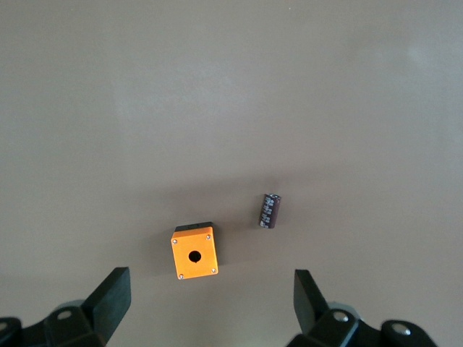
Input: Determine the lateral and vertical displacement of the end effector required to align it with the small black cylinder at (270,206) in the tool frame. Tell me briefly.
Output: You'd move 84 mm right and 41 mm down.
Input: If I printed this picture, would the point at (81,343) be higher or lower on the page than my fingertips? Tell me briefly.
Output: The point at (81,343) is lower in the picture.
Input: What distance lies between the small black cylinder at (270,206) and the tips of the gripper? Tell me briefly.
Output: Estimated at 367 mm.
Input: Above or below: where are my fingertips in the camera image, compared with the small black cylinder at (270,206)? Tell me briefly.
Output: The fingertips appear below the small black cylinder at (270,206) in the camera image.
